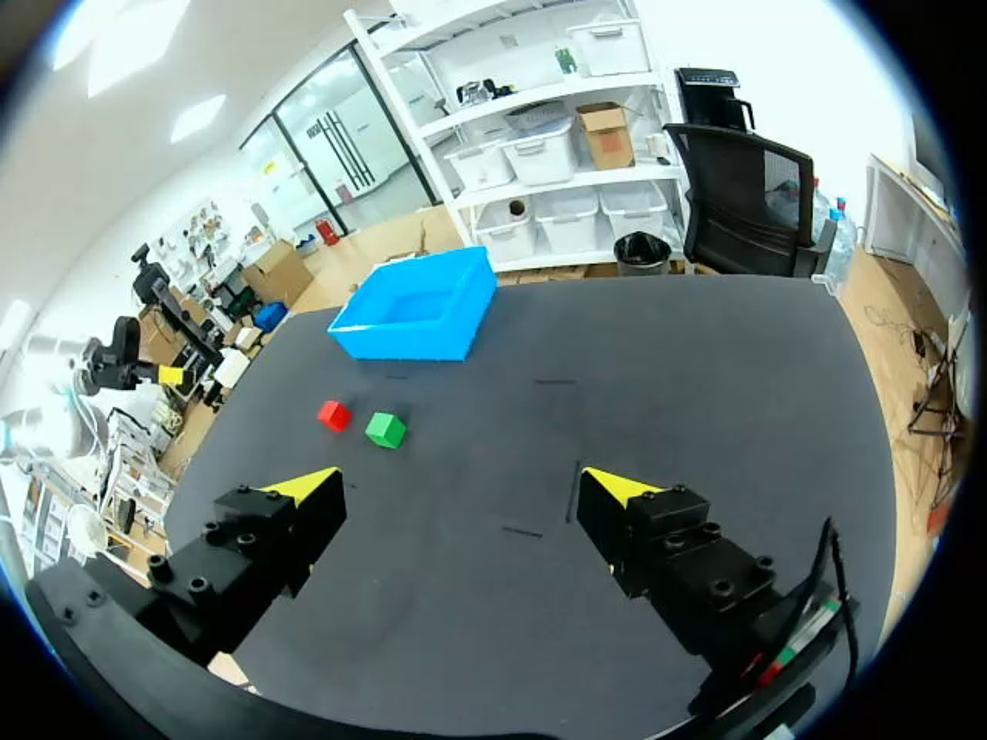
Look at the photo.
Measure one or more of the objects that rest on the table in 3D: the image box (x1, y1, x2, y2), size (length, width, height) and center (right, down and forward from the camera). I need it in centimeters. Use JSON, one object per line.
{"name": "green cube", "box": [365, 412, 407, 449], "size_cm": [3.5, 3.4, 2.7], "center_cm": [-12.1, 7.3, 35.8]}

